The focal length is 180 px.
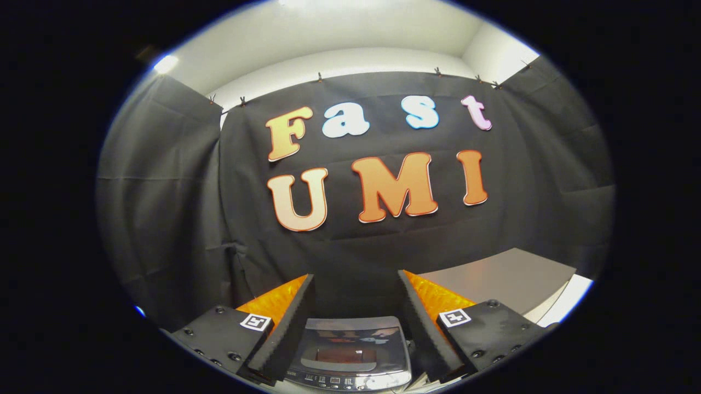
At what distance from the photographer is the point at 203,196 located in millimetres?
716

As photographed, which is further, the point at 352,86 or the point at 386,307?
the point at 352,86

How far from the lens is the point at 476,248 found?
0.740m

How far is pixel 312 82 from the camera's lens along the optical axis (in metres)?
0.929

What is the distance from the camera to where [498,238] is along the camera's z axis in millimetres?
730

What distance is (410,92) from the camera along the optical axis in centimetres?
84.7

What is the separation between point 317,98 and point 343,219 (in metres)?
0.855

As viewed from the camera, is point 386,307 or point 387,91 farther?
point 387,91

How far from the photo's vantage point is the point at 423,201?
77.8cm

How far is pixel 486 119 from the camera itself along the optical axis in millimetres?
781

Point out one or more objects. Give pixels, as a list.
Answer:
- grey table (504, 279)
- washing machine (351, 353)

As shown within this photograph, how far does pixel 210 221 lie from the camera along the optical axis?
28.43 inches

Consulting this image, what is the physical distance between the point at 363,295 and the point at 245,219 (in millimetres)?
777

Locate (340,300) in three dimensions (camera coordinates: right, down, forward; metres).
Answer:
(-0.075, 0.567, 0.795)

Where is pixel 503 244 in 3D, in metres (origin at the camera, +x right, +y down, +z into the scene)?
(0.823, 0.257, 0.725)

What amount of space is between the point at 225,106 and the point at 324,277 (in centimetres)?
170.2

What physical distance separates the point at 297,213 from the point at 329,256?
0.291 meters
